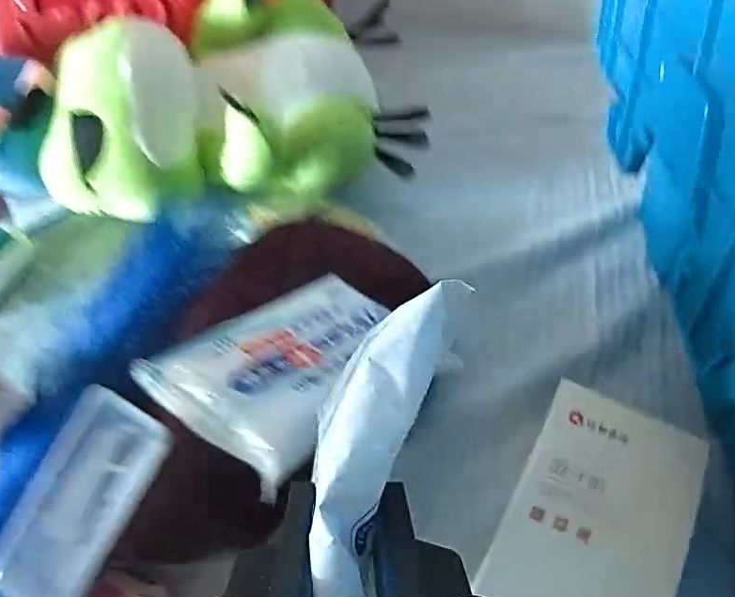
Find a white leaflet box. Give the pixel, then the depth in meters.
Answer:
(603, 504), 0.197 meters

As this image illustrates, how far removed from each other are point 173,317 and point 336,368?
8.9cm

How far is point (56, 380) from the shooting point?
0.742 feet

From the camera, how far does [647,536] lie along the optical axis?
0.19 metres

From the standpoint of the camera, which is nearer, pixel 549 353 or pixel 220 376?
pixel 220 376

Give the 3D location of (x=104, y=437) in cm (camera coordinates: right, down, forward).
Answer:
(-9.3, 4.8, 18.7)

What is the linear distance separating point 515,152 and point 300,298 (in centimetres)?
23.4

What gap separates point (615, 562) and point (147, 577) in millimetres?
182

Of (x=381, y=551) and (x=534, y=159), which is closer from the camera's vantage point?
(x=381, y=551)

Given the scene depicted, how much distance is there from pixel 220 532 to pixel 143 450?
44 mm

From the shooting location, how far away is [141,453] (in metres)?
0.19

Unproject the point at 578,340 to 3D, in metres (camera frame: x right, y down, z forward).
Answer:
(0.111, 0.021, 0.290)

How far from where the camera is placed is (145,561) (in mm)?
186

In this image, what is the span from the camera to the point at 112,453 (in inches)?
7.34

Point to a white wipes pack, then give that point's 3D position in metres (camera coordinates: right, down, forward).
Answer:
[358, 459], at (-0.002, 0.030, 0.105)

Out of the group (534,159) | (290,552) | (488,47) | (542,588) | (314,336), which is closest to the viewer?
(290,552)

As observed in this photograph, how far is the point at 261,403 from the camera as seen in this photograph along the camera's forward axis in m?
0.19

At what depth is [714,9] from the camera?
0.506 ft

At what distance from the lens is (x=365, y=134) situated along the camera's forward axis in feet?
1.06
